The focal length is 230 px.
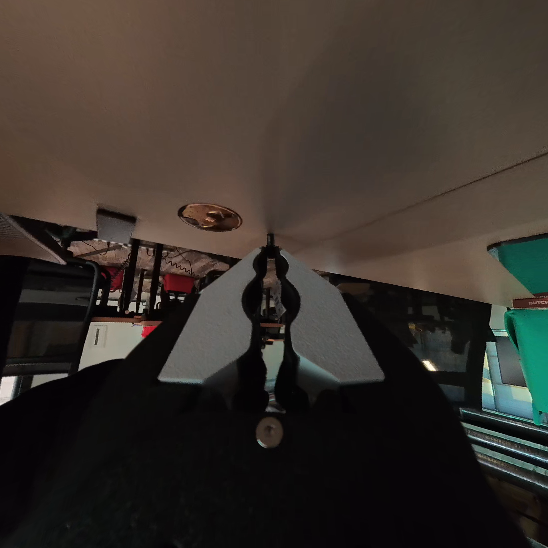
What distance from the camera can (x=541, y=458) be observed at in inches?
145.35

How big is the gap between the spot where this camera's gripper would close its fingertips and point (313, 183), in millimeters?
61

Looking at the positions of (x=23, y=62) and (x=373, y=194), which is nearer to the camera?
(x=23, y=62)

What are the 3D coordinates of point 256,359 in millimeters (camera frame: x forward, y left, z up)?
(75, 6, -28)

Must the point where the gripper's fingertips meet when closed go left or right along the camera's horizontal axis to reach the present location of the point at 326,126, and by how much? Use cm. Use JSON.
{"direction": "right", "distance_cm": 1.7}

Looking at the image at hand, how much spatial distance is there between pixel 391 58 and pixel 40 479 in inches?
11.83

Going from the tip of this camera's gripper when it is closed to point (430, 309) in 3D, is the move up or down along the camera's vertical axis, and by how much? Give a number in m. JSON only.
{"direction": "down", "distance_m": 0.127}

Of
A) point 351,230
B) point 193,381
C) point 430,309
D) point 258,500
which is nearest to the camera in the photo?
point 258,500

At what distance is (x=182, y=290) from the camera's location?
3.18 meters

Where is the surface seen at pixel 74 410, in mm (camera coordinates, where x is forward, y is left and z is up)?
(186, 161, -110)

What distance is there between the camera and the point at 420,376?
0.06m

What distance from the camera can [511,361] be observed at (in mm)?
4596

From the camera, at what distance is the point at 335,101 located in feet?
0.20

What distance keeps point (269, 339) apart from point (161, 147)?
2.58 metres

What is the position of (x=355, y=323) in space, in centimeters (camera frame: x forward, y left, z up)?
(8.2, -2.9, -1.8)

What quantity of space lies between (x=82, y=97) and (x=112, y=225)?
8.5 cm

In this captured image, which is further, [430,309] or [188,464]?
[430,309]

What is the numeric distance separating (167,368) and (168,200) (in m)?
0.08

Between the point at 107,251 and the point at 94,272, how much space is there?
3.591ft

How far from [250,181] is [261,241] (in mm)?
71

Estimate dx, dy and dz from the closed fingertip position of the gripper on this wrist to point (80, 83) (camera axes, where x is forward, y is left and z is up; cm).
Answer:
(-9.3, 4.9, 3.4)

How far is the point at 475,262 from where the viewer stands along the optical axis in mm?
213

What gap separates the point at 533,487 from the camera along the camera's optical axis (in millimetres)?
3306

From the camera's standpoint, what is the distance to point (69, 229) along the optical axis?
1.53 metres

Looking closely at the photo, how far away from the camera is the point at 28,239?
0.733ft

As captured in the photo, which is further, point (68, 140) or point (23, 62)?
point (68, 140)

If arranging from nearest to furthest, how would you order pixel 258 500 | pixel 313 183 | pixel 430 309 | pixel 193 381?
pixel 258 500 → pixel 193 381 → pixel 313 183 → pixel 430 309
